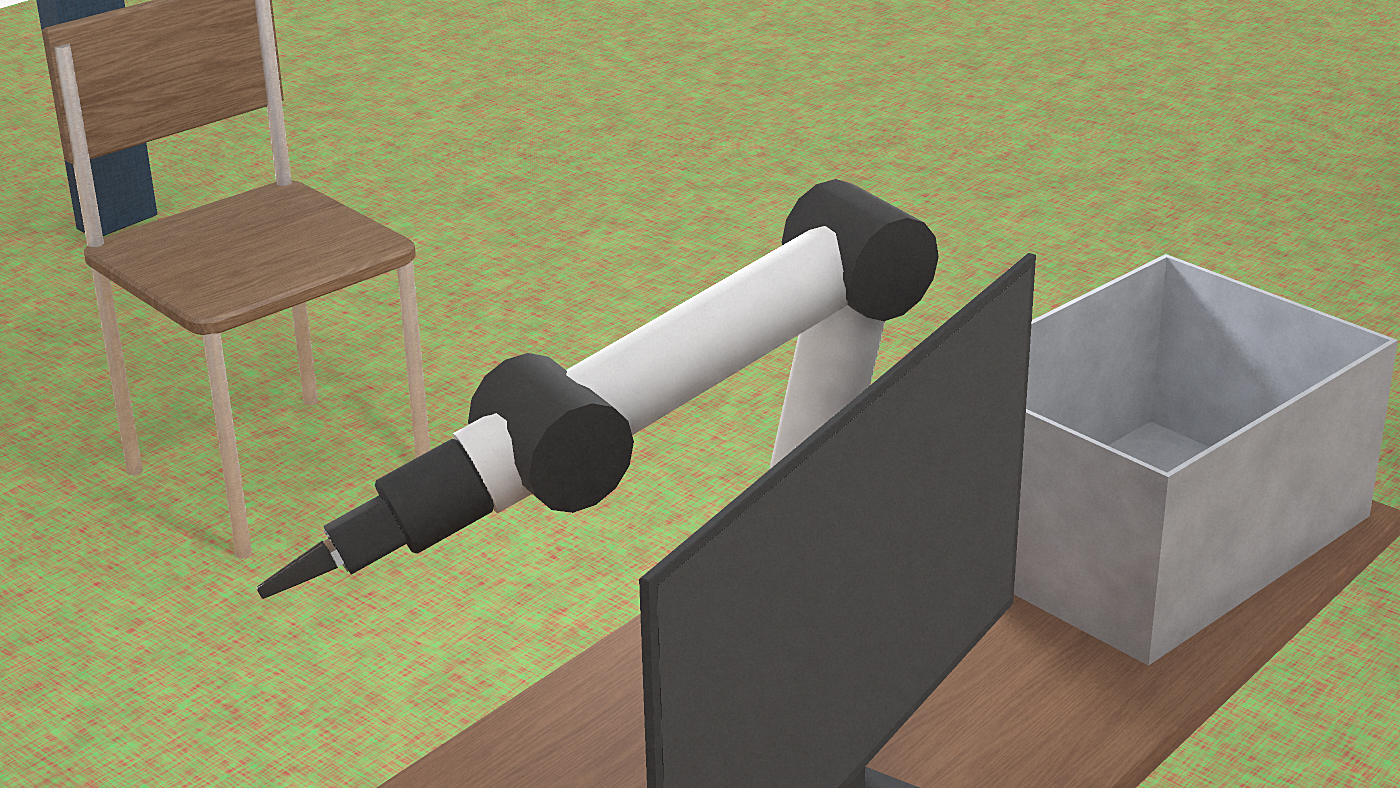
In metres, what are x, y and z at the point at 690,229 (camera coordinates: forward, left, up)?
(4.760, 0.021, 0.372)

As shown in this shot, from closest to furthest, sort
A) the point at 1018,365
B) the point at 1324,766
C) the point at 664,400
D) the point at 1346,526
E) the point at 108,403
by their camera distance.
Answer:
1. the point at 664,400
2. the point at 1018,365
3. the point at 1346,526
4. the point at 1324,766
5. the point at 108,403

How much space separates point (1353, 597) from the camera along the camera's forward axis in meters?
3.449

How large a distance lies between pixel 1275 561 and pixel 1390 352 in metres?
0.253

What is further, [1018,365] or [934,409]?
[1018,365]

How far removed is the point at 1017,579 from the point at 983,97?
3402mm

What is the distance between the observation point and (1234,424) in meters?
2.428

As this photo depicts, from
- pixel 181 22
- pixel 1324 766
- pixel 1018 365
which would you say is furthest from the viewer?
pixel 181 22

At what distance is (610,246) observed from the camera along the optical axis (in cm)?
468.8

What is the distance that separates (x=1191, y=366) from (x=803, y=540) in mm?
992

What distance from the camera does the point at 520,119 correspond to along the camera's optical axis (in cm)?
536.7

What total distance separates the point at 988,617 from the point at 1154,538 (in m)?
0.191

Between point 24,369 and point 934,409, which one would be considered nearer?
point 934,409

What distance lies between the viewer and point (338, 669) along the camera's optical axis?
332.6 cm

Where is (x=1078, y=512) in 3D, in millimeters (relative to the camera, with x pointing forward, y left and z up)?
(2103, -378, -118)

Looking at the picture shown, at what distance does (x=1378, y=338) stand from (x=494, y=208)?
9.592 feet

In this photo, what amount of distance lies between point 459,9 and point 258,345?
82.94 inches

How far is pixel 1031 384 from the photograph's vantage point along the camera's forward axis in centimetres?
231.9

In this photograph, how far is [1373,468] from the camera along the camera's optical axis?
2300 mm

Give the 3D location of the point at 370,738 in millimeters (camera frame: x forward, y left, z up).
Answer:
(3172, 496, -519)

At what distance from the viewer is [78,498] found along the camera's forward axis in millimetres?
3792

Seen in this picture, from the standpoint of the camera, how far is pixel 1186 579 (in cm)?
209.4
